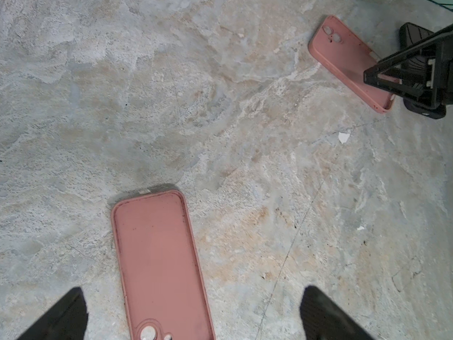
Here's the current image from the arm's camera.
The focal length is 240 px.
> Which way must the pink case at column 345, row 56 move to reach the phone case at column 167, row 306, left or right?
left
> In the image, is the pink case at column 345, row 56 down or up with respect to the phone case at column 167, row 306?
up
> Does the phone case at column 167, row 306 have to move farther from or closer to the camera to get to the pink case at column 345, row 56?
farther
